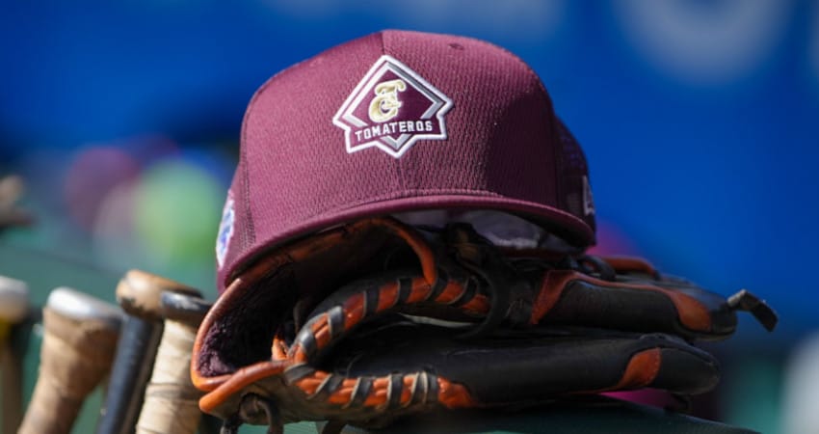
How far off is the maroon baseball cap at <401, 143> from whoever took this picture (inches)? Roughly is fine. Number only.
31
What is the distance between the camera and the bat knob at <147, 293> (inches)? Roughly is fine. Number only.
38
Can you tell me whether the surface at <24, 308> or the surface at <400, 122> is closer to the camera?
surface at <400, 122>
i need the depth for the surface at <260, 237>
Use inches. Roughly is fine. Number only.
31
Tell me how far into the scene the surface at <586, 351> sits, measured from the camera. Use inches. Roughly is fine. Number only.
31
